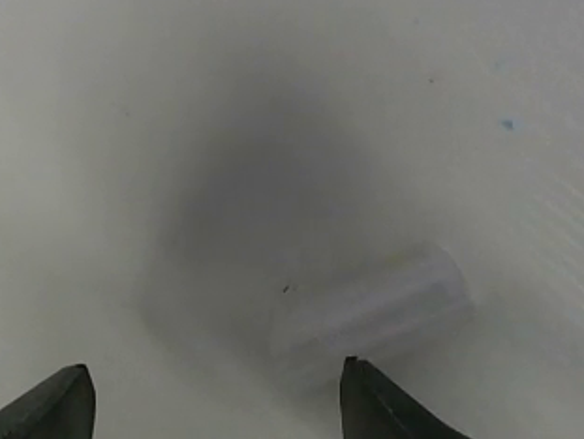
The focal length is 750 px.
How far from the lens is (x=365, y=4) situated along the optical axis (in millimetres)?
138

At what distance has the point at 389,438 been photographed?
0.334 feet

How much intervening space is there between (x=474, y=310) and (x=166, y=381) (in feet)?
0.228

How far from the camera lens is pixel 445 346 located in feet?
0.470

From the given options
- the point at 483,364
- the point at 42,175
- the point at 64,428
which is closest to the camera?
the point at 64,428

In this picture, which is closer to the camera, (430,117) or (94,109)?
(430,117)

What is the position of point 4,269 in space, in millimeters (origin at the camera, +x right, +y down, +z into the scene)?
(-69, 12, 173)

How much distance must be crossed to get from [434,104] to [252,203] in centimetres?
4.0

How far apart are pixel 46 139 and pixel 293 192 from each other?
5.8 cm

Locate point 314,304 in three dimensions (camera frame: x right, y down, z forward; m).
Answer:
(0.004, 0.017, 0.150)

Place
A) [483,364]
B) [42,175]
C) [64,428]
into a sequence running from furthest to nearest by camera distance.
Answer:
[42,175] > [483,364] > [64,428]

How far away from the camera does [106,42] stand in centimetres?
15.5

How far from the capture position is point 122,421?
170mm

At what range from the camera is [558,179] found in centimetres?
13.3

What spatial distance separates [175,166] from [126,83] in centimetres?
2.0

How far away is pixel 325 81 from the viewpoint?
14.3 centimetres

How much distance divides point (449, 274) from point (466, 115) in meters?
0.029

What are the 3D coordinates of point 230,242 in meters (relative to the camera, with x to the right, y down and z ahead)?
(-0.013, 0.005, 0.154)

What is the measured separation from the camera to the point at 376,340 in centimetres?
14.8

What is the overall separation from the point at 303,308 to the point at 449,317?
29 mm

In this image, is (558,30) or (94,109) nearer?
(558,30)

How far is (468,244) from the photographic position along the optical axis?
0.139 m

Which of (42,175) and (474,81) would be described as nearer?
(474,81)
